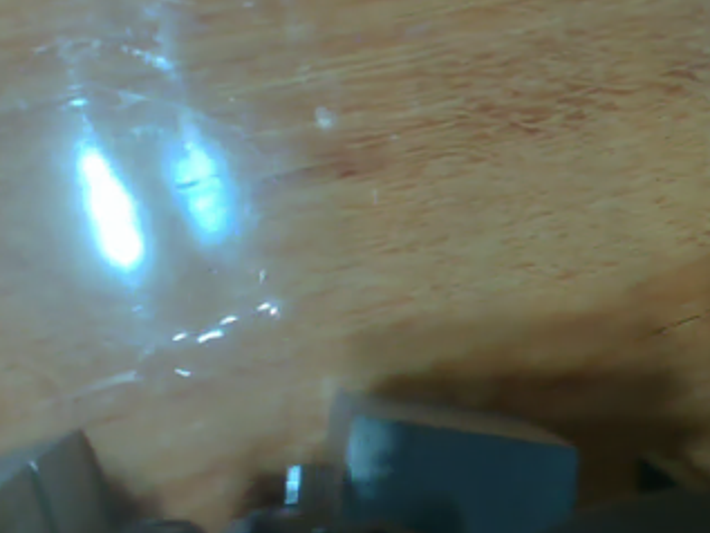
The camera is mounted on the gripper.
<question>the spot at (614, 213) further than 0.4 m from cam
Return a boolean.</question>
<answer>False</answer>
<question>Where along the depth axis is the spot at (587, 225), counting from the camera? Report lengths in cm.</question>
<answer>32.6 cm</answer>
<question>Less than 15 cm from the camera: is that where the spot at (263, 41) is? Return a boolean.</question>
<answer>False</answer>
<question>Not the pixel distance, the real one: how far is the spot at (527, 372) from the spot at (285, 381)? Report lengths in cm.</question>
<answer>7.6 cm</answer>
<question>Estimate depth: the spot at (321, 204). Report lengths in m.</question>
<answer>0.317 m</answer>
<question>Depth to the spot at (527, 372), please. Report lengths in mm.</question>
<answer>323 mm</answer>
